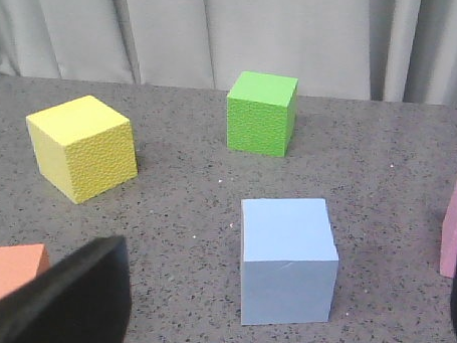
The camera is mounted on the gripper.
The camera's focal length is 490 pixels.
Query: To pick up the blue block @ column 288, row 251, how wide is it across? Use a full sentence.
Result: A grasp on the blue block @ column 288, row 251 requires a jaw opening of about 0.060 m.
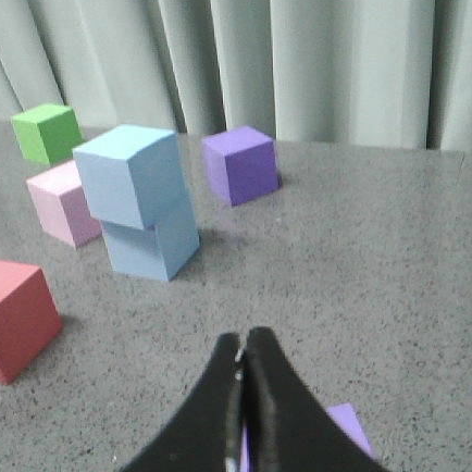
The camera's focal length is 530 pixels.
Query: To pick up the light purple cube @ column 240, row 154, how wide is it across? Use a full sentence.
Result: A grasp on the light purple cube @ column 240, row 154 requires a jaw opening of about 0.078 m.
